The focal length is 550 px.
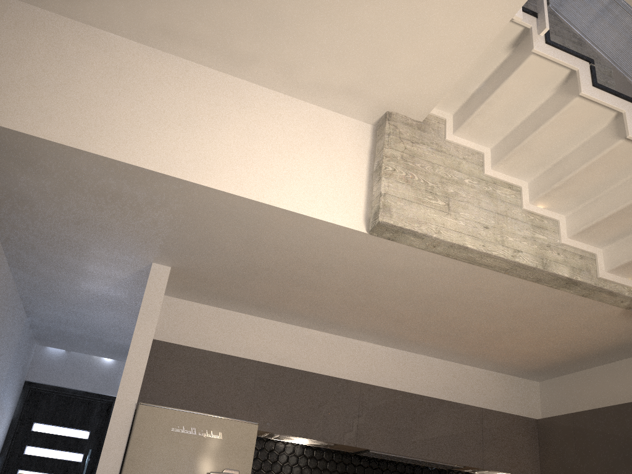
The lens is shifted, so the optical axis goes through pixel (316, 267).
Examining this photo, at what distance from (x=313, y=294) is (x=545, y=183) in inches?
71.9

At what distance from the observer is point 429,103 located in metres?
3.41

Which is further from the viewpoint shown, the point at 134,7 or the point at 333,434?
the point at 333,434

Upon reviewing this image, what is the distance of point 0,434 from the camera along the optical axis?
19.4ft

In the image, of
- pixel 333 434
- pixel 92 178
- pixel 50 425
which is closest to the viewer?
pixel 92 178

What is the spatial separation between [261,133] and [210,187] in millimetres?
519

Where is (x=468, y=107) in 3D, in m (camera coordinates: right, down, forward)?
(0.97, -1.02, 3.48)

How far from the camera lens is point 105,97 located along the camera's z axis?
3.02 m

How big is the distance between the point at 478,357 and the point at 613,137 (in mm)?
2670

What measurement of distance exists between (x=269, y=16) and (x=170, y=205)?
1209 millimetres

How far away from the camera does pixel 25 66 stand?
2.91m

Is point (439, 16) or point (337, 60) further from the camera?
point (337, 60)

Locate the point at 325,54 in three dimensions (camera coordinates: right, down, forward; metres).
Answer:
(0.06, -1.23, 3.15)

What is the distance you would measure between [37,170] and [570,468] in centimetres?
459

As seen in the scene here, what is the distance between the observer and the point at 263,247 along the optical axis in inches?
143

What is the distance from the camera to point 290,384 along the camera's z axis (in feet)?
14.4

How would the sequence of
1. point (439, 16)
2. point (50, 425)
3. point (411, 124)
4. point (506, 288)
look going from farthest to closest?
1. point (50, 425)
2. point (506, 288)
3. point (411, 124)
4. point (439, 16)

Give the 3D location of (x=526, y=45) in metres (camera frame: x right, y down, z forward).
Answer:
(1.16, -1.22, 3.02)

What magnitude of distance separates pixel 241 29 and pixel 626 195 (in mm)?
2437

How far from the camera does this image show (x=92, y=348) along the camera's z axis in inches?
257

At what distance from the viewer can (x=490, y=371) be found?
554 cm

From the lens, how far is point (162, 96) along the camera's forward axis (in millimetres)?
3150

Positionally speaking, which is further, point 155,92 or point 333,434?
point 333,434
